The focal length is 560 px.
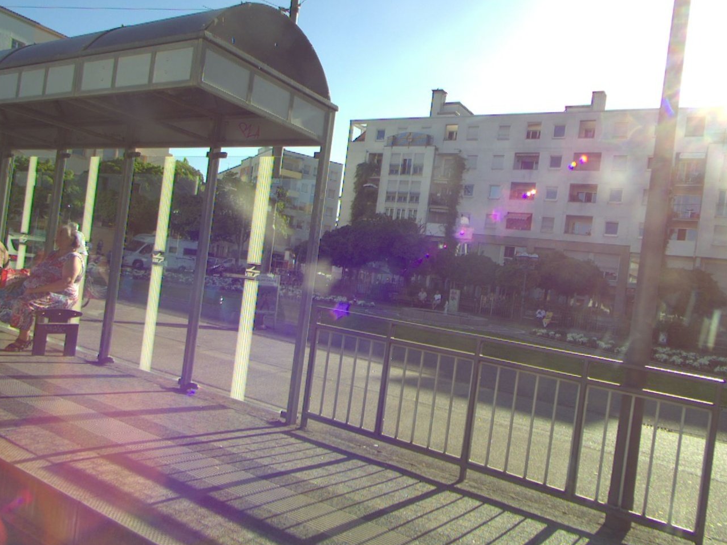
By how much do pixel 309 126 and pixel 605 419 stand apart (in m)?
6.18

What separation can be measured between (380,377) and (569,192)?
1859 inches

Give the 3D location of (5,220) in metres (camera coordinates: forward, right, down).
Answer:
(7.56, -4.67, -0.64)

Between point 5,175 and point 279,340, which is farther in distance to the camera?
point 279,340

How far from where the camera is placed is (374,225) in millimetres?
36614

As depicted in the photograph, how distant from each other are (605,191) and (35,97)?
5109 centimetres

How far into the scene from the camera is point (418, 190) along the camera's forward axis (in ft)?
192

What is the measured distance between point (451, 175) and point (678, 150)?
5496 centimetres

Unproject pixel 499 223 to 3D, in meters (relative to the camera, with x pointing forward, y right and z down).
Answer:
(54.29, 13.31, -4.61)

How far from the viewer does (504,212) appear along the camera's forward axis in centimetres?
5415

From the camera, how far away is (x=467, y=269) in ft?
135

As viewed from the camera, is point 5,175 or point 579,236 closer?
point 5,175

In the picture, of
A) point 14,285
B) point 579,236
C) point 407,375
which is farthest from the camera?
point 579,236

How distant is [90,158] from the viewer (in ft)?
20.8

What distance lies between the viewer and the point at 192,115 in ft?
17.9

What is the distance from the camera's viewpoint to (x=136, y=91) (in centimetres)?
380

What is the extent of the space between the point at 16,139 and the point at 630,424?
866 cm

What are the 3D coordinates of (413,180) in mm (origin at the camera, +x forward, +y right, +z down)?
(59093, 5298, -9278)

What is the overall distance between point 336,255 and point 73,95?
138ft

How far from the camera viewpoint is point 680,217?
47.2m

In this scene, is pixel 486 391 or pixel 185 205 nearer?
pixel 486 391

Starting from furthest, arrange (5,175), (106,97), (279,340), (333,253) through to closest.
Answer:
(333,253) → (279,340) → (5,175) → (106,97)

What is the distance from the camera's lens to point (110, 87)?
13.1 feet
